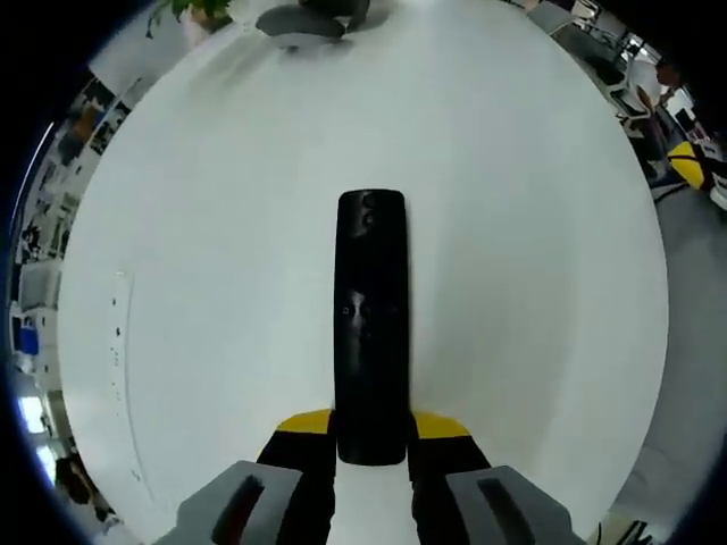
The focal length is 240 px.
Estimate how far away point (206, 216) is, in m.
0.145
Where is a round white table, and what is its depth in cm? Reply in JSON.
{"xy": [534, 250], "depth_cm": 13.0}
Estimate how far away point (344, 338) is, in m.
0.111
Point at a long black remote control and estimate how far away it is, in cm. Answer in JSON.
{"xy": [370, 317], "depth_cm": 11.1}
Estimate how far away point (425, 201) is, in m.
0.137
